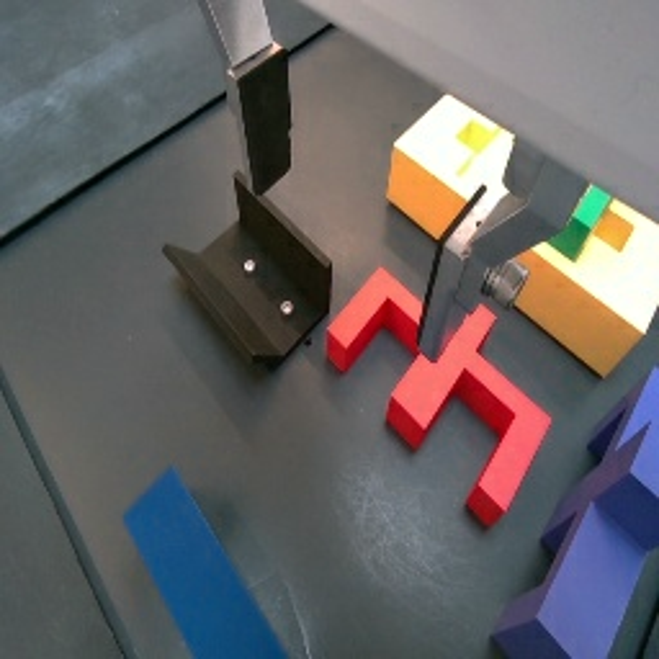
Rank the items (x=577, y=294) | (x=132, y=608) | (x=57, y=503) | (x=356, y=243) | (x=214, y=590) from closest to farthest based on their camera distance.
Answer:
(x=214, y=590) → (x=132, y=608) → (x=57, y=503) → (x=577, y=294) → (x=356, y=243)

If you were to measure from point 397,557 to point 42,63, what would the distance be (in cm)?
48.8

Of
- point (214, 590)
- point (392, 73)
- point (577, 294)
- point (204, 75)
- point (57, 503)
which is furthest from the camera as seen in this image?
point (392, 73)

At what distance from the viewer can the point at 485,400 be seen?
0.303 m

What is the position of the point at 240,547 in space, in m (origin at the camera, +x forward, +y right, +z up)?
(0.275, -0.056, -0.113)

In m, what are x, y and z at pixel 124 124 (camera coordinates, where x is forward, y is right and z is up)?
(0.437, -0.216, 0.168)

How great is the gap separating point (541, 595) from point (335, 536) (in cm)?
12.7

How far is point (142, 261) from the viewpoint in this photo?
384mm

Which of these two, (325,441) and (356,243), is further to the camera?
(356,243)

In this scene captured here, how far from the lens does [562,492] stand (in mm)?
291

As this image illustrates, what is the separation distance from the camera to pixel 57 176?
16.07 inches

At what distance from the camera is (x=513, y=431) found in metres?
0.280

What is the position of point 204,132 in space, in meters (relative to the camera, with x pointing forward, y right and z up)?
(0.467, -0.137, 0.172)

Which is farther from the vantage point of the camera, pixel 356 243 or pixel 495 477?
pixel 356 243

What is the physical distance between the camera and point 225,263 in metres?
0.374

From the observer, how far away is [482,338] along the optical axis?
31.2 centimetres

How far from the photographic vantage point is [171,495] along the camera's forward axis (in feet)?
0.830

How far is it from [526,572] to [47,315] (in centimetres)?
41.5

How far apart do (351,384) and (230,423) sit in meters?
0.099

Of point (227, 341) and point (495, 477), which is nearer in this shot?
point (495, 477)

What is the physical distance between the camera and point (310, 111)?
485mm

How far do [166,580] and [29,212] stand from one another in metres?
0.327

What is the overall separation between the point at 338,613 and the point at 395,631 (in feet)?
0.120
